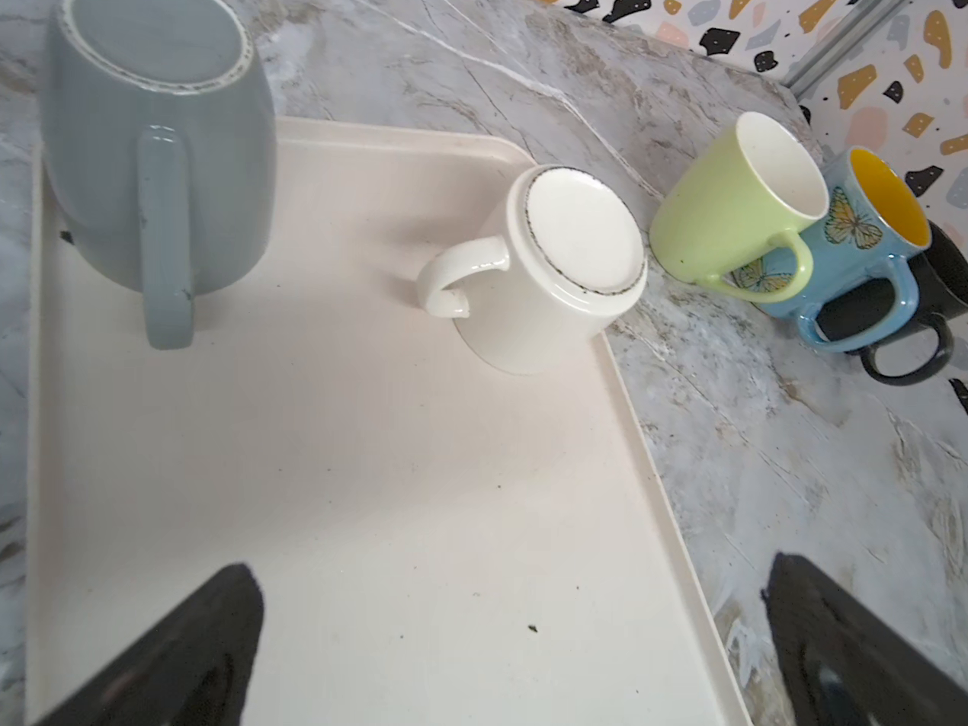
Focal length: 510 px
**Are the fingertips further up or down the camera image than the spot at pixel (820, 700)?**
up

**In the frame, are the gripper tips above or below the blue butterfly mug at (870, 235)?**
below

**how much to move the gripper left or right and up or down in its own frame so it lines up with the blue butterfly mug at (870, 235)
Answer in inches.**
9.4 in right, 1.3 in down

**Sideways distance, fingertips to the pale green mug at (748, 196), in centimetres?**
14.3 cm right

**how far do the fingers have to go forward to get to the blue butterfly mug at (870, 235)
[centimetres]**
26.7 cm

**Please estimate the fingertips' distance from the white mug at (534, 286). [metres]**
0.147 m

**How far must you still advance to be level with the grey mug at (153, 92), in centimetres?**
10.2 cm

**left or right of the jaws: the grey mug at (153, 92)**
left

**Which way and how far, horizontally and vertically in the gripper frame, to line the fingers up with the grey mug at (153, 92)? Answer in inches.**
4.3 in left, 2.8 in up

